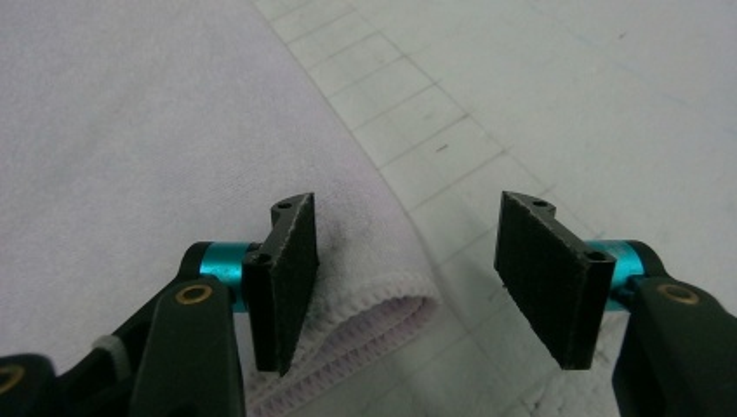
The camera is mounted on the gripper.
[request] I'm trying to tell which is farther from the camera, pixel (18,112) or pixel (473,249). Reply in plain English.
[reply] Between pixel (18,112) and pixel (473,249), the greater distance from the camera belongs to pixel (18,112).
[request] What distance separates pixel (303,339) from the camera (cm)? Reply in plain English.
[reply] Pixel (303,339) appears at a camera distance of 8.1 cm.
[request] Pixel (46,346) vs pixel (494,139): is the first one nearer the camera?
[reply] yep
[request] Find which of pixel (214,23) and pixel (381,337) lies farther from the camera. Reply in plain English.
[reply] In terms of distance to the camera, between pixel (214,23) and pixel (381,337) the larger belongs to pixel (214,23).
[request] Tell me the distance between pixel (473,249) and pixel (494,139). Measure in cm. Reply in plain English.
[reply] Pixel (494,139) lies at a distance from pixel (473,249) of about 4.1 cm.
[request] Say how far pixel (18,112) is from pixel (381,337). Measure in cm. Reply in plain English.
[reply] The distance of pixel (18,112) from pixel (381,337) is about 17.8 cm.
